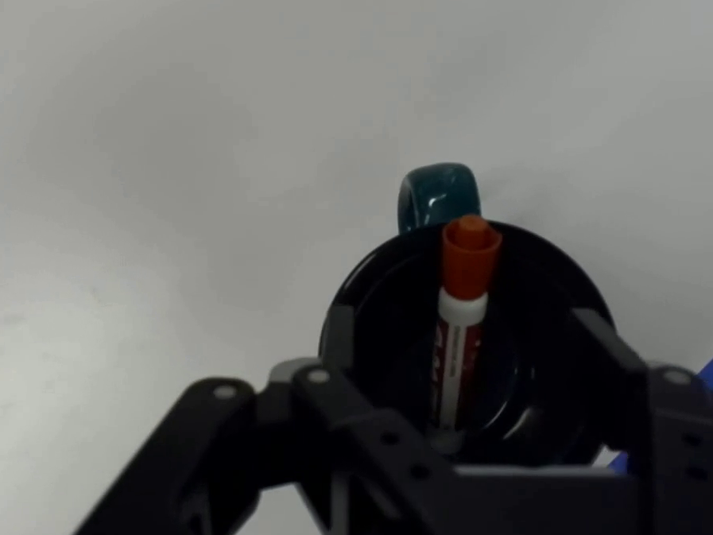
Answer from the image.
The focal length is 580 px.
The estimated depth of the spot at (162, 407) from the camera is 0.287m.
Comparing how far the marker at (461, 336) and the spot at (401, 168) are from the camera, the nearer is the marker at (461, 336).
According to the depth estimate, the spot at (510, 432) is 0.218m from the camera.
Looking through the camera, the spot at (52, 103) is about 0.305m away.
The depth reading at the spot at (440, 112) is 0.310m.
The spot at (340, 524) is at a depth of 0.104m.
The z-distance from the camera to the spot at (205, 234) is 0.299m.
